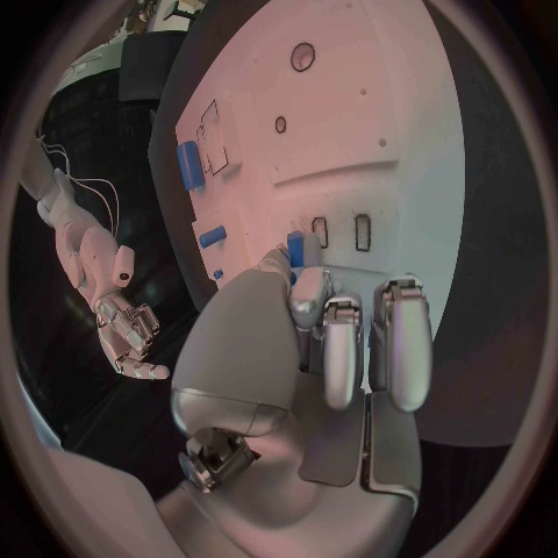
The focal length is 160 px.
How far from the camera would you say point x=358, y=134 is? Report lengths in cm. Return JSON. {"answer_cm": 8.5}
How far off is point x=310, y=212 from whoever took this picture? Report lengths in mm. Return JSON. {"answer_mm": 135}
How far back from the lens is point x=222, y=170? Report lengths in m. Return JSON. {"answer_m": 0.161}
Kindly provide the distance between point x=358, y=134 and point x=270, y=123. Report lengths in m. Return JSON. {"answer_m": 0.080}
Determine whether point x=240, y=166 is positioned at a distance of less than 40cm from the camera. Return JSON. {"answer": true}
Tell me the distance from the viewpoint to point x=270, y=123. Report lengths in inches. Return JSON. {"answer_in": 4.7}
